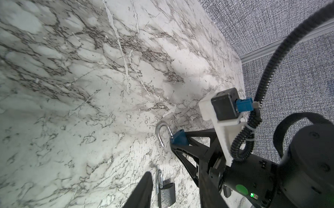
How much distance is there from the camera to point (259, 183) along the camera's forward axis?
0.479 feet

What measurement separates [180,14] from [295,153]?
0.38 m

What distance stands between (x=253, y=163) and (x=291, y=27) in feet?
2.59

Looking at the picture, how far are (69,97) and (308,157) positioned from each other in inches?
9.41

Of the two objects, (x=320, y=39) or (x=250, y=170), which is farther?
(x=320, y=39)

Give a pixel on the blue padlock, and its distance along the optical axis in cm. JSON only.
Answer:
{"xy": [179, 137], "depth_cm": 24.4}

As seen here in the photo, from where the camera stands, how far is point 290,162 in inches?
4.13

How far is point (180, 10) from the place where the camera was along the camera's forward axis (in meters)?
0.35

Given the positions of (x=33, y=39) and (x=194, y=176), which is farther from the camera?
(x=194, y=176)

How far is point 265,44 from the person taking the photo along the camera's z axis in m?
0.69

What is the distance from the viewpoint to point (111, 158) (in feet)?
0.56

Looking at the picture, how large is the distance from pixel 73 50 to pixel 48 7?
4.7 centimetres

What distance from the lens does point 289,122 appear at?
0.467 ft

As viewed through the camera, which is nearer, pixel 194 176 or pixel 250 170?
pixel 250 170

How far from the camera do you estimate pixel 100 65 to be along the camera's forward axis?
0.595 ft

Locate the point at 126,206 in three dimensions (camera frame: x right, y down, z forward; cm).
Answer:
(-2.1, 4.9, 6.4)

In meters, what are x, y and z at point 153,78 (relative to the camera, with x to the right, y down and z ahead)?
(-0.024, -0.046, 0.243)

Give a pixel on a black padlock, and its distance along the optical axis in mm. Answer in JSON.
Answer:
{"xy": [166, 194], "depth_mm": 204}

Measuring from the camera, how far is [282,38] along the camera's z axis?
25.41 inches
